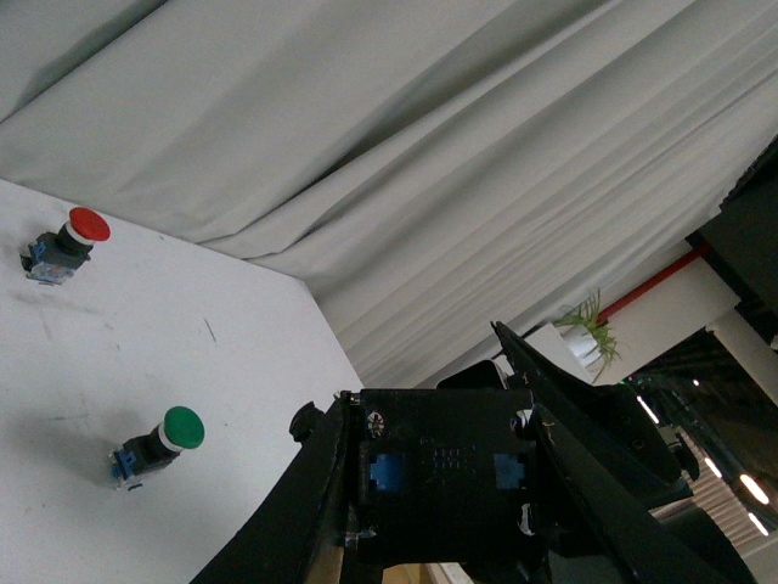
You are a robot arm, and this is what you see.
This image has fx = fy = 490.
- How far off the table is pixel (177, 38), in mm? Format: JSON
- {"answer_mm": 237}
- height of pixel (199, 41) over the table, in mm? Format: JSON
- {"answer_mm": 248}
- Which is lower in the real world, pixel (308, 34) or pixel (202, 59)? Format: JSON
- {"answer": "pixel (202, 59)"}
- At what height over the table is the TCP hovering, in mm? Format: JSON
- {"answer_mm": 317}
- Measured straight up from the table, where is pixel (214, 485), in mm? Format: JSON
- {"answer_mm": 0}
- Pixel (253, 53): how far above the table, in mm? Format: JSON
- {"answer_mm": 276}
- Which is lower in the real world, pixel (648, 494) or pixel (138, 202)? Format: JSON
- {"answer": "pixel (138, 202)"}
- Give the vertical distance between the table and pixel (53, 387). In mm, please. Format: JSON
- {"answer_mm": 0}
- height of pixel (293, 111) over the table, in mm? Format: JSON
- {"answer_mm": 261}
